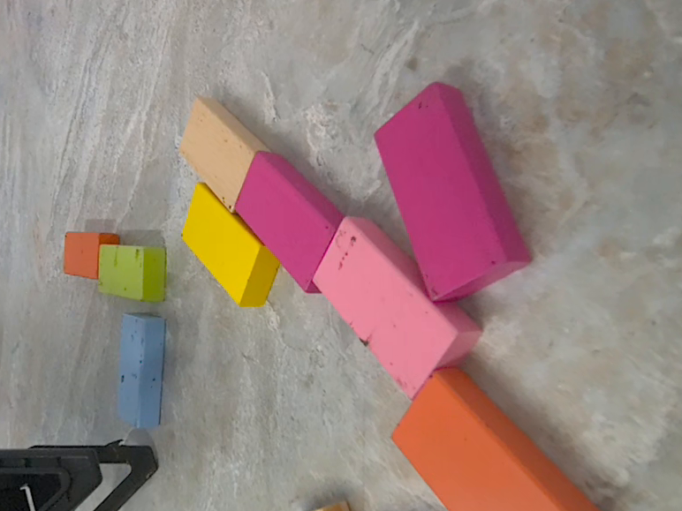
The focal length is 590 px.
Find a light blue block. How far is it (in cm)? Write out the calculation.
Pixel: (144, 328)
Endpoints: (137, 427), (144, 314)
Size in the image = sqrt((144 - 137)^2 + (427 - 314)^2) = 113 px
Real size ≈ 6.2 cm
Distance from the camera = focal length * real size / size in the image = 590 * 6.2 / 113 = 32.4 cm
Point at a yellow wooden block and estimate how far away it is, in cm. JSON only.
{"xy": [244, 266], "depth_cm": 27.3}
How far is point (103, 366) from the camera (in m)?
0.418
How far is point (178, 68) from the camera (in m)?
0.345
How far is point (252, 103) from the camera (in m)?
0.293
